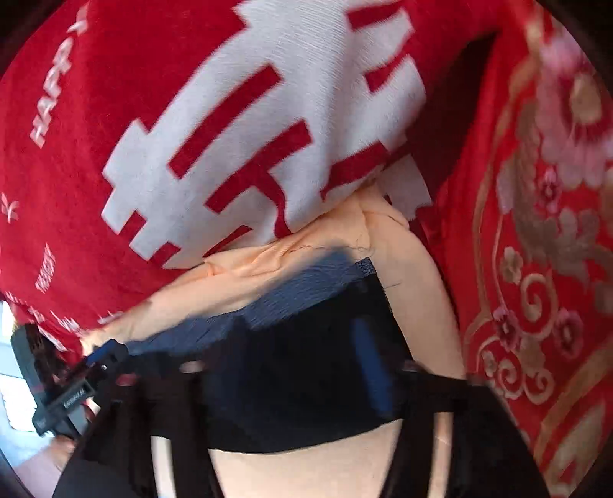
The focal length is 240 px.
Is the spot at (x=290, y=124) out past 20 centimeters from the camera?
No.

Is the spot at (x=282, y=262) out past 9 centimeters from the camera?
Yes.

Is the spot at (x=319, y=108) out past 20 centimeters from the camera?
No.

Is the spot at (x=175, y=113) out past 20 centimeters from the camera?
No.

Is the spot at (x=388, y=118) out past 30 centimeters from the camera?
No.

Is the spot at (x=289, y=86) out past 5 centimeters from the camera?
Yes.

